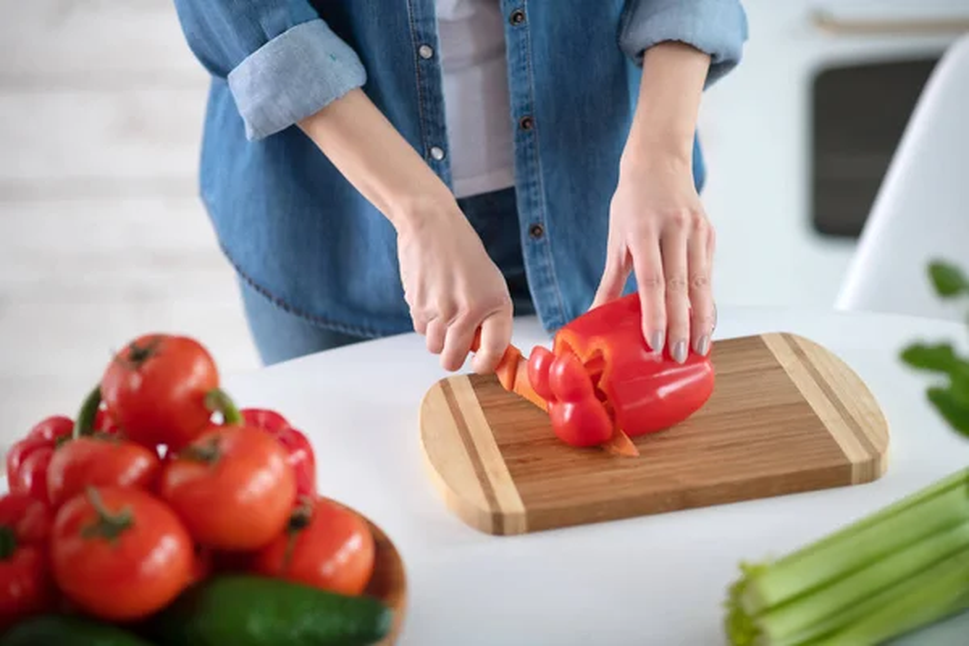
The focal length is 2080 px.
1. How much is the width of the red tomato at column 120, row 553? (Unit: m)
Approximately 0.08 m.
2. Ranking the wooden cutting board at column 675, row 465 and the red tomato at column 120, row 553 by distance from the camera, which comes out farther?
The wooden cutting board.
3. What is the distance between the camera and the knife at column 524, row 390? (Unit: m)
Approximately 1.43 m.
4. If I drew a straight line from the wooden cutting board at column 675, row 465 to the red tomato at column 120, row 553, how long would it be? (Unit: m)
Approximately 0.42 m.
